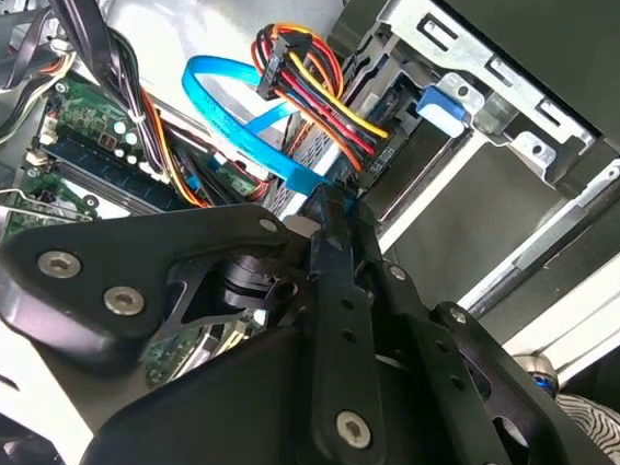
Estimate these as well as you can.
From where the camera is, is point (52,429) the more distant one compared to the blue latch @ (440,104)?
nope
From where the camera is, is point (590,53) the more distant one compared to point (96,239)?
yep
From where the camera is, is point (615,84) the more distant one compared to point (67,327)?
yep
